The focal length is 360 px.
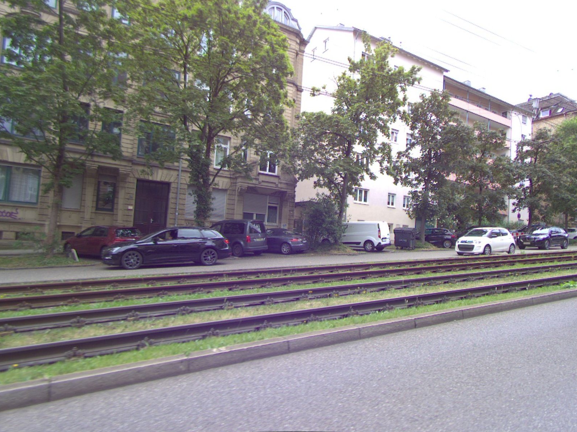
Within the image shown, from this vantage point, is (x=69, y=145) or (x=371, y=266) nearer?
(x=371, y=266)

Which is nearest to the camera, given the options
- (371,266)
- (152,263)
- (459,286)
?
(459,286)

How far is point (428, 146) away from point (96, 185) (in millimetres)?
20734

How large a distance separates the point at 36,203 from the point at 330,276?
17.2 m

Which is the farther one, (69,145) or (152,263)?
(69,145)

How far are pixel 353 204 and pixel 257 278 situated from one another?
21.8 m

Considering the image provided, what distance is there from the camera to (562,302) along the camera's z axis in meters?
6.36

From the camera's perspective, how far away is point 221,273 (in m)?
9.24

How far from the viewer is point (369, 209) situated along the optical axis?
2983 centimetres

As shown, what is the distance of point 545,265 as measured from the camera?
11553 mm

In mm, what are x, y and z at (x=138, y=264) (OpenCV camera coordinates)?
(-5085, 1594, 12208)

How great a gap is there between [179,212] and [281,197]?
7172mm

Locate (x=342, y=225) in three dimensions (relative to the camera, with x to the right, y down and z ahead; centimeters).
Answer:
(316, 55, 2050)

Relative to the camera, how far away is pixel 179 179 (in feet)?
72.9

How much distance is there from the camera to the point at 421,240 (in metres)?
24.1

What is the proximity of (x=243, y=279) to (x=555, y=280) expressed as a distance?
7.85 meters

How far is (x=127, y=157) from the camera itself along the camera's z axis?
20.1 meters

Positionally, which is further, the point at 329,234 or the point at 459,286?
the point at 329,234

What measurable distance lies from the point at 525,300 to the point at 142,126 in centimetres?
1247

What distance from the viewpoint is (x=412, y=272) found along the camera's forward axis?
10.0 metres

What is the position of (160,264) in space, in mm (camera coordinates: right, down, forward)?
(-4564, 1664, 12768)

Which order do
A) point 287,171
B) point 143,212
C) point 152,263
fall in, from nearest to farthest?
point 152,263
point 143,212
point 287,171

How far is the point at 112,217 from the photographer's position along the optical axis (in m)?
20.3
